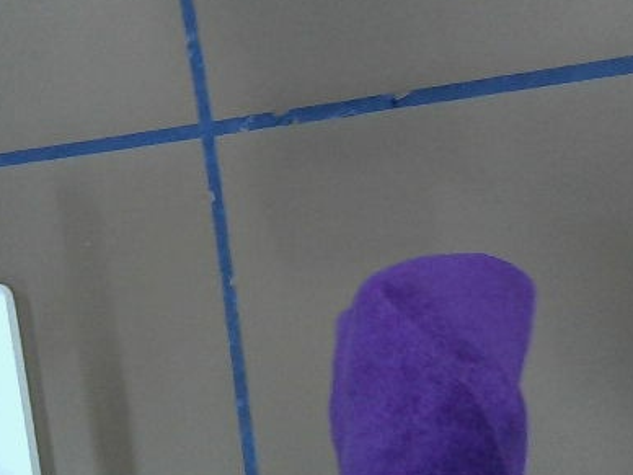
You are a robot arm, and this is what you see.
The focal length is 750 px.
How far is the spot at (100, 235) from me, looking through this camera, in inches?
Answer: I'd say 21.1 in.
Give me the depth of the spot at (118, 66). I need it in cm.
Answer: Maybe 51.7 cm.
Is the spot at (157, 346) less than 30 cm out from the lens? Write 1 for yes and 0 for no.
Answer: 0
